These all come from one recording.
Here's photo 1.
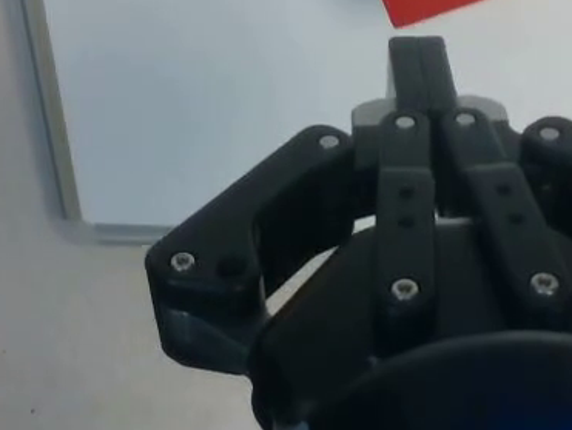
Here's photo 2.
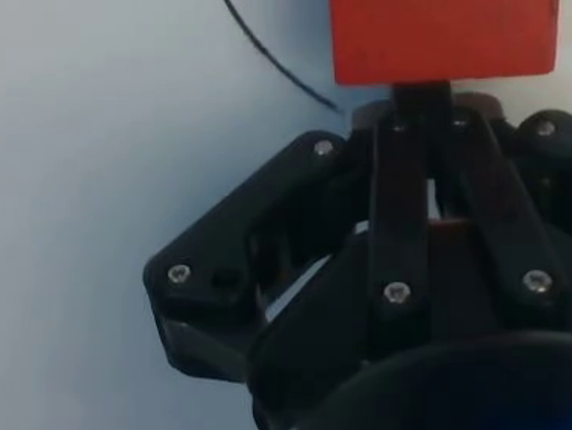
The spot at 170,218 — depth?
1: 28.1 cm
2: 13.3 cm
1
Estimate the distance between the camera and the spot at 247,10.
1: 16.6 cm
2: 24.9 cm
2
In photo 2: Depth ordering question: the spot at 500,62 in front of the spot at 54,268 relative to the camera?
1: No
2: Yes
2
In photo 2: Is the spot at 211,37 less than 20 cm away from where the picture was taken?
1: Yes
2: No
2
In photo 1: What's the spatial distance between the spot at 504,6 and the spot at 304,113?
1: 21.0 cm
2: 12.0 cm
2
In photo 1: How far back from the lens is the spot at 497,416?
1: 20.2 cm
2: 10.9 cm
2
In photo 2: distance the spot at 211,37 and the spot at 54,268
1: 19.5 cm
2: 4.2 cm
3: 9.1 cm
3
